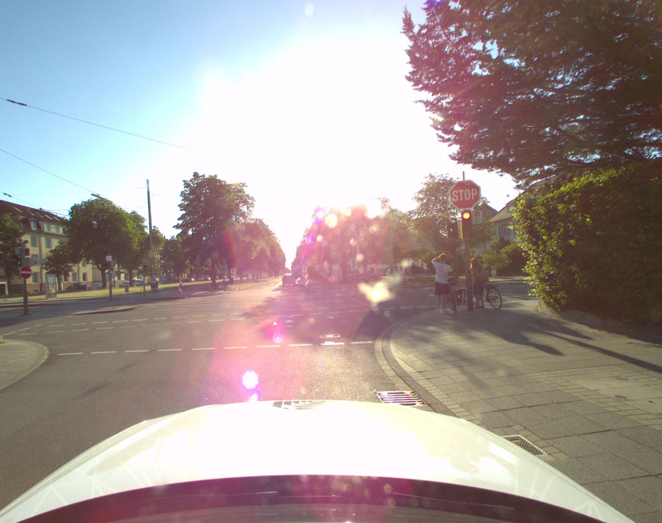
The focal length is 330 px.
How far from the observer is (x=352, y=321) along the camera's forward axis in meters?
10.0

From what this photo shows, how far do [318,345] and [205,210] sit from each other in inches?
1301

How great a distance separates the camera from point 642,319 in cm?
637

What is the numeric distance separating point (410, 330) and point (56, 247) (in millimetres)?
66985

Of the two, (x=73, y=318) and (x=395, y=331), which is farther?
(x=73, y=318)

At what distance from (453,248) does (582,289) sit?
1190 inches

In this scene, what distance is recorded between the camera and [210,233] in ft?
116

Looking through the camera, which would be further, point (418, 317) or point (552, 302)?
point (418, 317)

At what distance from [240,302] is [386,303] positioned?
7.44 metres

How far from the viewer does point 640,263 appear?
611 centimetres

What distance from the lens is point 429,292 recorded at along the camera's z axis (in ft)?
62.2

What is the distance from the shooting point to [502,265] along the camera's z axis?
121 ft

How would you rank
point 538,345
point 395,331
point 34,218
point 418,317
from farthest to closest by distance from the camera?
point 34,218 → point 418,317 → point 395,331 → point 538,345

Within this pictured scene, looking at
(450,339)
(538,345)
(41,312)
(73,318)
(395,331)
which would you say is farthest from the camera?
(41,312)

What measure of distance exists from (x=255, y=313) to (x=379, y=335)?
5.89 m

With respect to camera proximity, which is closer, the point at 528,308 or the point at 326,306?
the point at 528,308

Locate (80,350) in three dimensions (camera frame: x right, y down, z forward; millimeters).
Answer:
(-5467, 1909, 6549)

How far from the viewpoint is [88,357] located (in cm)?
594

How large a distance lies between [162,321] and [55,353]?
14.3 ft

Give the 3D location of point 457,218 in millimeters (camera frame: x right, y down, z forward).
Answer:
(13431, -4573, 37874)

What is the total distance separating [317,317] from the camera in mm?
11101

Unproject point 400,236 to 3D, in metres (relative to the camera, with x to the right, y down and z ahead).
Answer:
(6.51, -2.39, 33.45)

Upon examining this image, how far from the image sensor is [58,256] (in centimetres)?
4380
